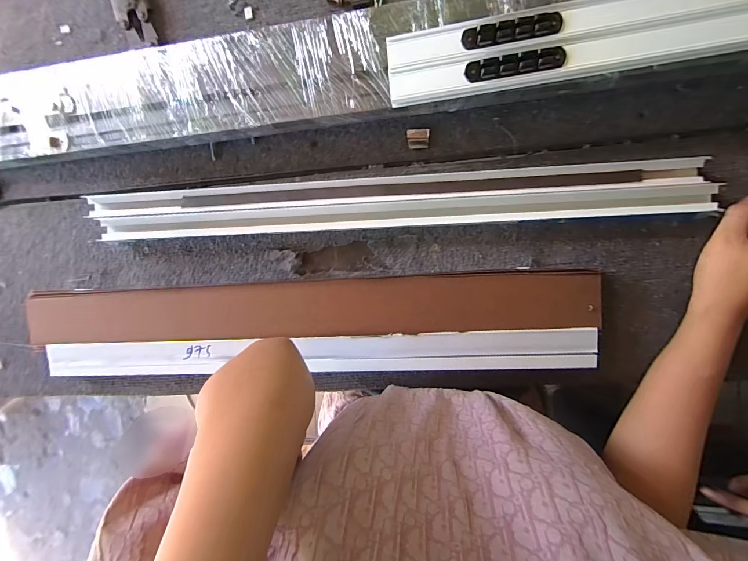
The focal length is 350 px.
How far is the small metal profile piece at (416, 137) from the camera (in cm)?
36.9
